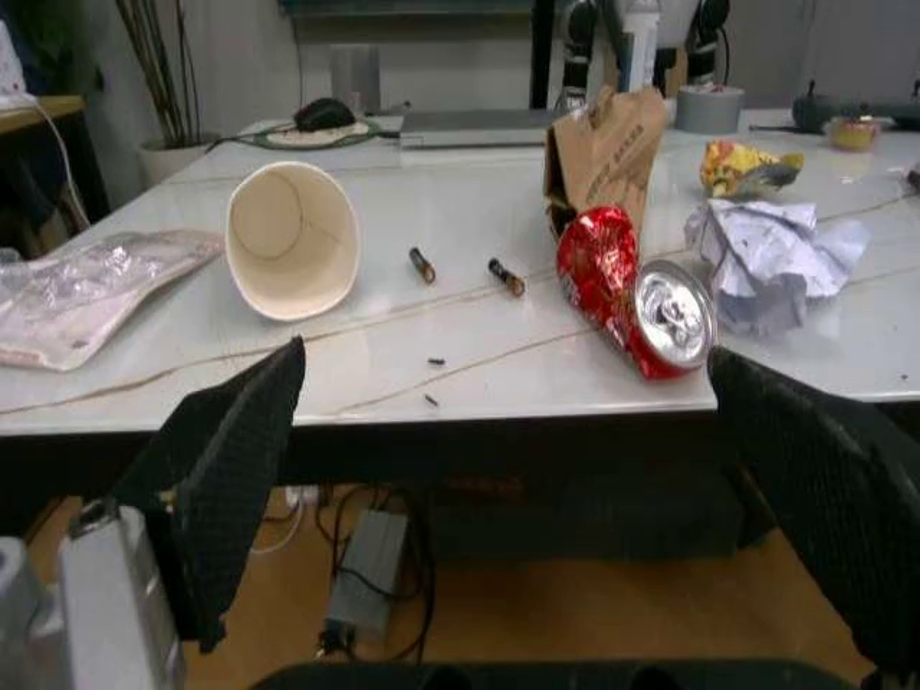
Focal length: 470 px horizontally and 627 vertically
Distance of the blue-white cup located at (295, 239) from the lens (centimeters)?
35.1 centimeters

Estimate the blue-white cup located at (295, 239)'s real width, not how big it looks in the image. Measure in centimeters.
9.0 centimeters

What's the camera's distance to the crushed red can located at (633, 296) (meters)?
0.271 meters

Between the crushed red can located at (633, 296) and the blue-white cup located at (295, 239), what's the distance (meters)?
0.242 meters

